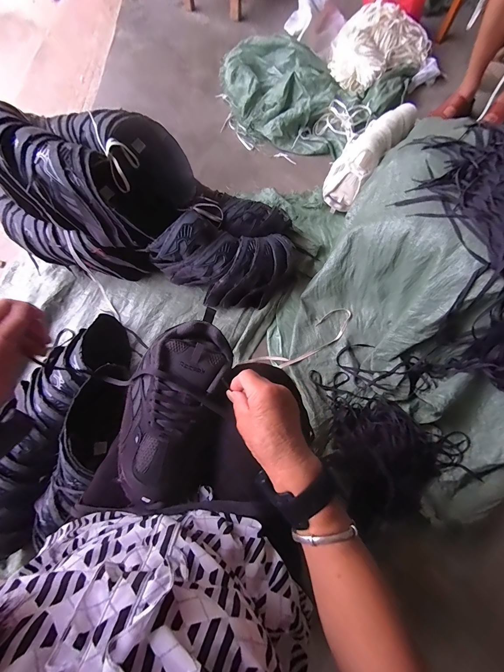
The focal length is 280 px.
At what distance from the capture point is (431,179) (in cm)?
67.7

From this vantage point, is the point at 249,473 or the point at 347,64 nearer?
the point at 249,473

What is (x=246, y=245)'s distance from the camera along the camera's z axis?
30.32 inches

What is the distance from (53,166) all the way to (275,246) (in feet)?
1.801

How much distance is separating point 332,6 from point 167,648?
2.168 metres

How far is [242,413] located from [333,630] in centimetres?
20.0

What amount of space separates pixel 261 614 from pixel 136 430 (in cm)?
24.3

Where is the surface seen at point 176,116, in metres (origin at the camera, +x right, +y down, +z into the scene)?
(-0.324, -0.943, 1.206)

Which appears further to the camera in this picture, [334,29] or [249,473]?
[334,29]

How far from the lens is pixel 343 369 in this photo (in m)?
0.822

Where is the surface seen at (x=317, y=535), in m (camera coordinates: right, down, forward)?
(0.060, 0.183, 0.258)

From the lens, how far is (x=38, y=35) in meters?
1.516

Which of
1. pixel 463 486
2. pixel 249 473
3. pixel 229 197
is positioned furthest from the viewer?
pixel 229 197

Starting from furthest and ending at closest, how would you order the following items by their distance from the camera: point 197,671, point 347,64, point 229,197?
point 347,64
point 229,197
point 197,671

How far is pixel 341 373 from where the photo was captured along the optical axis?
820 millimetres

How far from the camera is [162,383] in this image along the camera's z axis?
35.7 cm

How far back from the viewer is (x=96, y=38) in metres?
1.464

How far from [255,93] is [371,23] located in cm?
62.6

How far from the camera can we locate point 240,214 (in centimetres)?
83.3

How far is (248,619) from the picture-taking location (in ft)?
0.742

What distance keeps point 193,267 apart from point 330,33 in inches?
58.08

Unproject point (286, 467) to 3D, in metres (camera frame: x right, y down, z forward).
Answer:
(0.034, 0.129, 0.277)

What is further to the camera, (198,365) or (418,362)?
(418,362)
